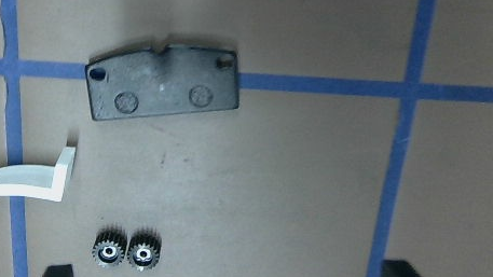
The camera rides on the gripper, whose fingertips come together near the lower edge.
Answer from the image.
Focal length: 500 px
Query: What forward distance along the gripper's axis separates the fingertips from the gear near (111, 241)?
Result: 0.158 m
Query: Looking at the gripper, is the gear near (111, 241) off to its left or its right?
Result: left
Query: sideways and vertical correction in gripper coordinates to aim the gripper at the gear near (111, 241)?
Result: left: 0.061 m; down: 0.057 m
